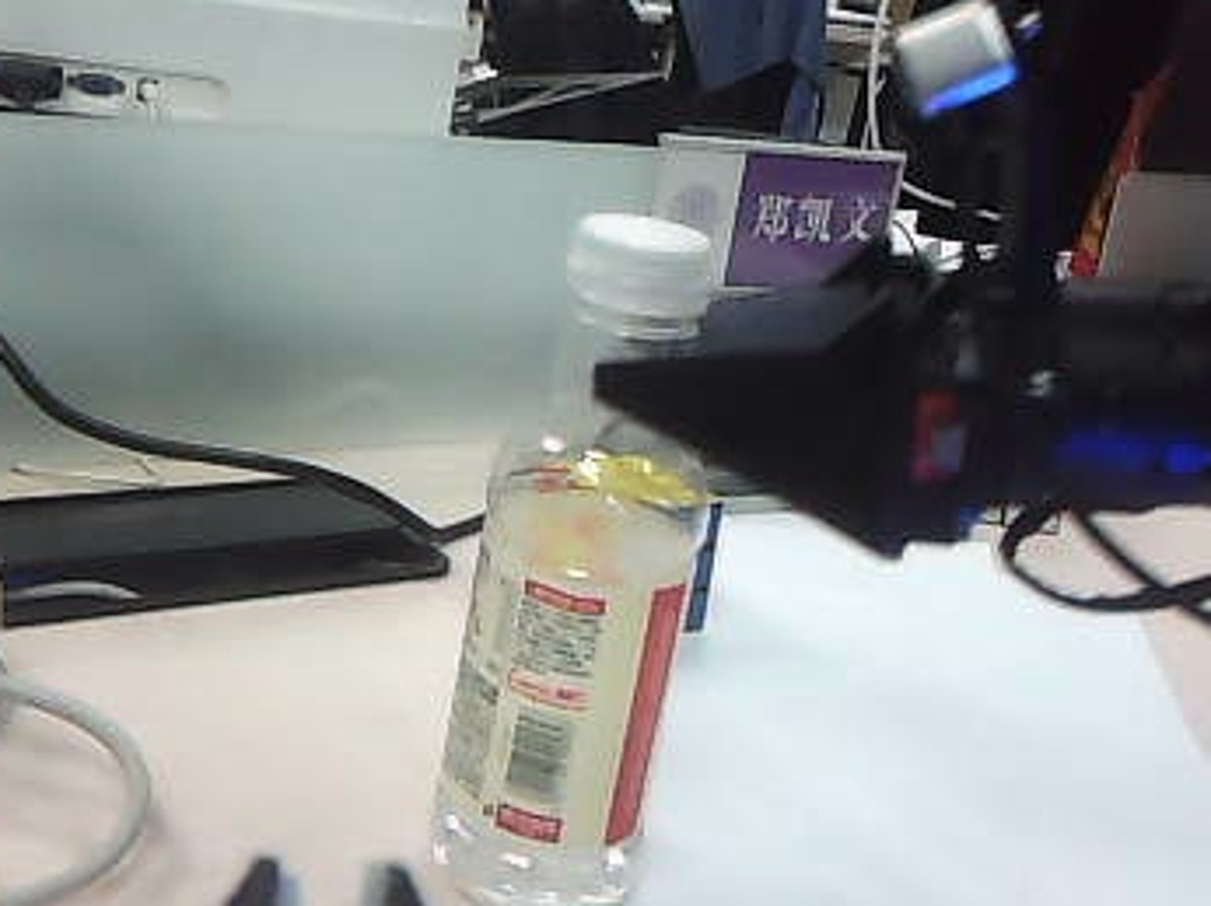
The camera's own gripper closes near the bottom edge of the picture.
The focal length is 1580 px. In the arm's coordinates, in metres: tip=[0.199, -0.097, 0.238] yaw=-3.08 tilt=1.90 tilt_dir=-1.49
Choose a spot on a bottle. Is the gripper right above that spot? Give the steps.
Bottle: at (568, 634)
Spot straight below the gripper: below the image
Gap right in the image ≈ 0.040 m
Gap up in the image ≈ 0.321 m
Image right, in the arm's axes = (cos(yaw), sin(yaw)) = (cos(-3.08), sin(-3.08)) = (-0.998, -0.062)
Image up, in the arm's axes = (-sin(yaw), cos(yaw)) = (0.062, -0.998)
Move = gap right × image right + gap up × image up = 0.040 × (-0.998, -0.062) + 0.321 × (0.062, -0.998) = (-0.020, -0.323) m
New position = tip + move = (0.199, -0.097) + (-0.020, -0.323) = (0.179, -0.420) m
Length of the move = √((-0.020)² + (-0.323)²) = 0.324 m
Lined up (within 0.02 m)? 0.324 ≥ 0.02, so no
